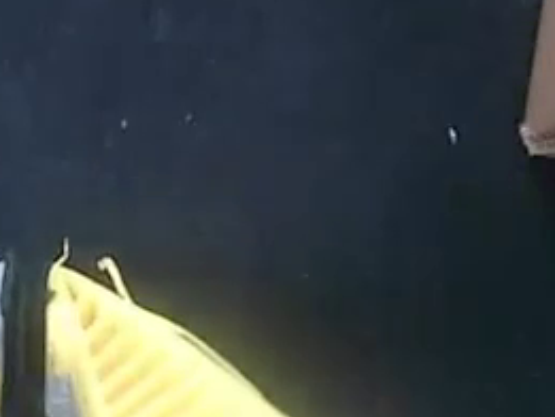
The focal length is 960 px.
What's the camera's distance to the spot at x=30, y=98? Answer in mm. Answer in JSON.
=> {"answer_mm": 136}
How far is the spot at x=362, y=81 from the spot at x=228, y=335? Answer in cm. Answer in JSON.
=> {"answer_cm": 4.2}
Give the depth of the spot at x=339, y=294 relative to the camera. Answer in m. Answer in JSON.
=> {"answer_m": 0.144}
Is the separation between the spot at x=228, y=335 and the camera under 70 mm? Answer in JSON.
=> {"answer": false}
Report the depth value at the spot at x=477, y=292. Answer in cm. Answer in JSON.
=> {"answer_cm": 14.8}
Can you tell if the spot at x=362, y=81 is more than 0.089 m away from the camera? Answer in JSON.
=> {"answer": true}
